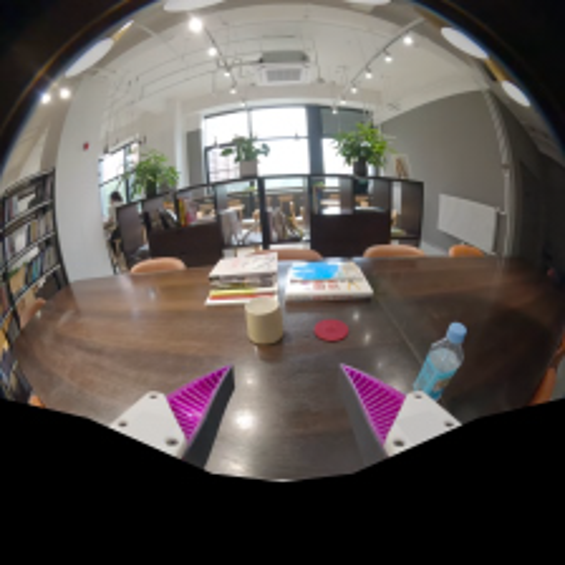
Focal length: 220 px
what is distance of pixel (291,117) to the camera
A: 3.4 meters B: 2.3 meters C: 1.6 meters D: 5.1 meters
D: 5.1 meters
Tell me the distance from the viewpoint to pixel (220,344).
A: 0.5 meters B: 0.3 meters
A: 0.5 meters
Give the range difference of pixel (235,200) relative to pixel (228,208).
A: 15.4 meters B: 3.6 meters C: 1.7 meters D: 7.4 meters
B: 3.6 meters
